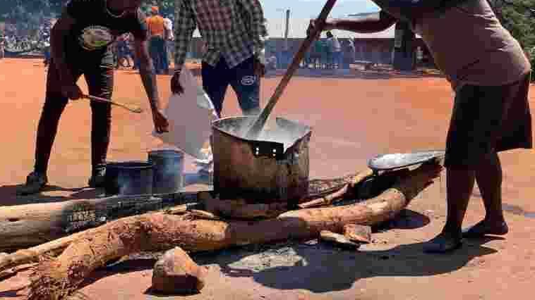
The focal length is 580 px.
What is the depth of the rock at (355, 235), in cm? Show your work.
Edge pixels: (343, 234), (371, 234)
Actual size ~ 16.7 cm
Apparent size = 371 - 343 = 28 px
Depth = focal length * actual size / apparent size = 580 * 16.7 / 28 = 345.9 cm
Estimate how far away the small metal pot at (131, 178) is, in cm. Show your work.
Edge pixels: (103, 178), (153, 178)
Actual size ~ 34.0 cm
Apparent size = 153 - 103 = 50 px
Depth = focal length * actual size / apparent size = 580 * 34.0 / 50 = 394.4 cm
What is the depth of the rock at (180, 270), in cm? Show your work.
Edge pixels: (152, 271), (203, 271)
Actual size ~ 23.9 cm
Apparent size = 203 - 152 = 51 px
Depth = focal length * actual size / apparent size = 580 * 23.9 / 51 = 271.8 cm
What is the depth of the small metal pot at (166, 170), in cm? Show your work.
Edge pixels: (166, 148), (166, 193)
Actual size ~ 33.9 cm
Apparent size = 193 - 148 = 45 px
Depth = focal length * actual size / apparent size = 580 * 33.9 / 45 = 436.9 cm
